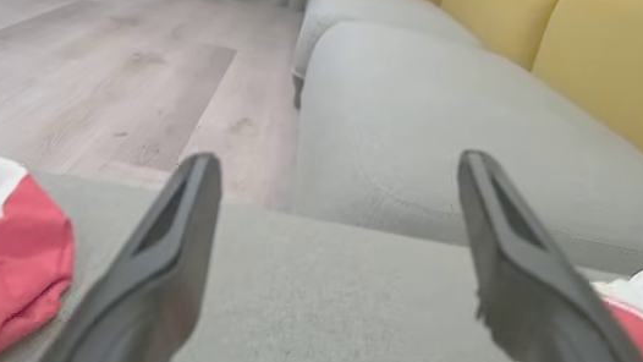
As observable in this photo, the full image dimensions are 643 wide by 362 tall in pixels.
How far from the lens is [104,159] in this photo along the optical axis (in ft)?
4.15

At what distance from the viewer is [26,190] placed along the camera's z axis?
1.105 ft

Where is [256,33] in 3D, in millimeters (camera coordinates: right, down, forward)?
(-298, -679, 2706)

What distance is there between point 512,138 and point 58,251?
0.64 metres

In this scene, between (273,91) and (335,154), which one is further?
(273,91)

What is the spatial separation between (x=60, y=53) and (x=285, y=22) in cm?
147.7

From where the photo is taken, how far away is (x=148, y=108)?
1.59 m

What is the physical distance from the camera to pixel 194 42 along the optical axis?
233.1 centimetres

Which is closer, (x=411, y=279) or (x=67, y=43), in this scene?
(x=411, y=279)

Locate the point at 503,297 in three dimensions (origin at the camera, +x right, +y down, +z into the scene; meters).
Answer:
(0.024, 0.016, 0.082)

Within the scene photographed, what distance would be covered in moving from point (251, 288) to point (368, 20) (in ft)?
4.54

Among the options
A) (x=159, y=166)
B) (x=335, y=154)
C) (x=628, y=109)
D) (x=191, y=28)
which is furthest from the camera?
(x=191, y=28)

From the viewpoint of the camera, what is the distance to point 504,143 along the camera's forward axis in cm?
78.5

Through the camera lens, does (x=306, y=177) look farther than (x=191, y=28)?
No

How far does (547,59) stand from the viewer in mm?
1582

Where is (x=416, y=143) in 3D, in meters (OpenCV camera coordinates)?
(0.118, -0.047, 0.737)

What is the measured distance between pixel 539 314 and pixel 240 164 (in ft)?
4.45

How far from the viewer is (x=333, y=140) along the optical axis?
2.751 ft

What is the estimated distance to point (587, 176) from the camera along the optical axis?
0.76 meters

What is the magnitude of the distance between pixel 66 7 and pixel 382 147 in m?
2.02

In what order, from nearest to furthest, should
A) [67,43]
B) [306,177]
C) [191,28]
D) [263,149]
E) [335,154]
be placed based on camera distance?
[335,154] → [306,177] → [263,149] → [67,43] → [191,28]

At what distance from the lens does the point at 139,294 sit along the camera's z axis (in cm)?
7.5

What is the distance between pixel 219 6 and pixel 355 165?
8.645 ft
